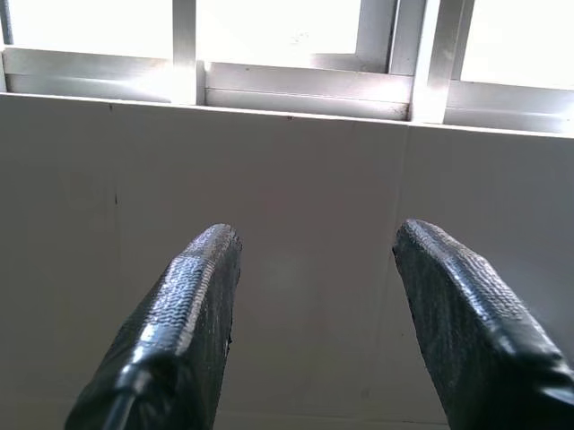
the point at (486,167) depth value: 9.3 inches
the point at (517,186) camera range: 9.4 inches
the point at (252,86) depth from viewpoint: 12.1 inches
